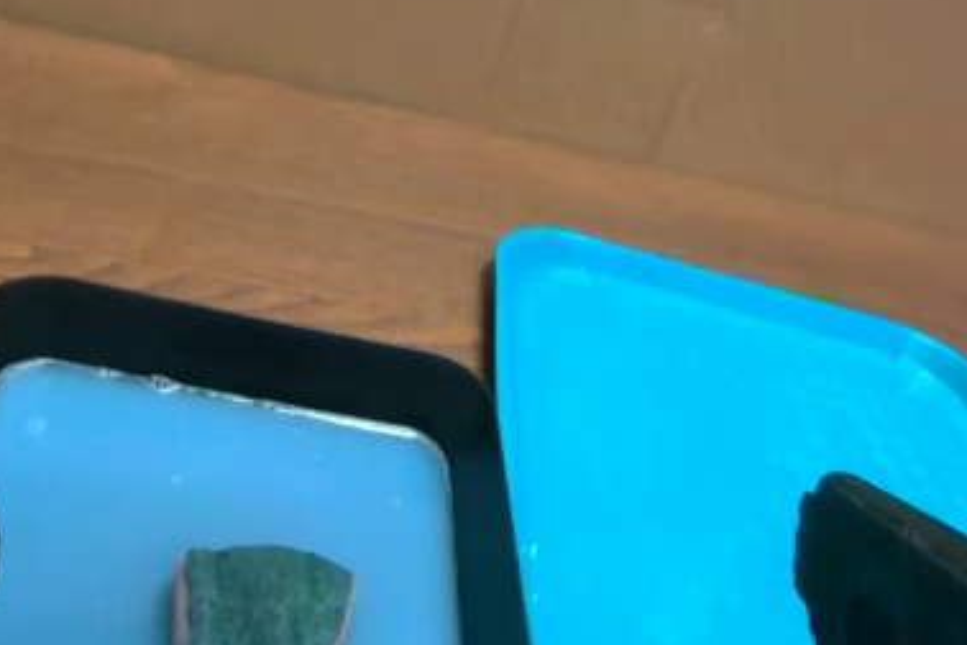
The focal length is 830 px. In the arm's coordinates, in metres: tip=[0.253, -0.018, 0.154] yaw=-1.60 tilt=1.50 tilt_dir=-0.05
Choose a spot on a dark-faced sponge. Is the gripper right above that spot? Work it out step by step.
Dark-faced sponge: at (262, 597)
Where the gripper would land: below the picture
Offset right in the picture: about 0.002 m
Offset up in the picture: about 0.082 m
Picture right, in the arm's axes = (cos(yaw), sin(yaw)) = (cos(-1.60), sin(-1.60)) = (-0.029, -1.000)
Picture up, in the arm's axes = (-sin(yaw), cos(yaw)) = (1.000, -0.029)
Move = offset right * picture right + offset up * picture up = 0.002 * (-0.029, -1.000) + 0.082 * (1.000, -0.029) = (0.082, -0.004) m
Target = tip + move = (0.253, -0.018) + (0.082, -0.004) = (0.335, -0.022) m
Distance to move = sqrt(0.082^2 + (-0.004)^2) = 0.082 m
Lined up (within 0.02 m)? 0.082 >= 0.02, so no
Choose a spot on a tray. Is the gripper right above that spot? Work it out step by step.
Tray: at (699, 390)
Where the gripper would land: below the picture
Offset right in the picture: about 0.204 m
Offset up in the picture: about 0.250 m
Picture right, in the arm's axes = (cos(yaw), sin(yaw)) = (cos(-1.60), sin(-1.60)) = (-0.029, -1.000)
Picture up, in the arm's axes = (-sin(yaw), cos(yaw)) = (1.000, -0.029)
Move = offset right * picture right + offset up * picture up = 0.204 * (-0.029, -1.000) + 0.250 * (1.000, -0.029) = (0.244, -0.211) m
Target = tip + move = (0.253, -0.018) + (0.244, -0.211) = (0.497, -0.229) m
Distance to move = sqrt(0.244^2 + (-0.211)^2) = 0.323 m
Lined up (within 0.02 m)? 0.323 >= 0.02, so no
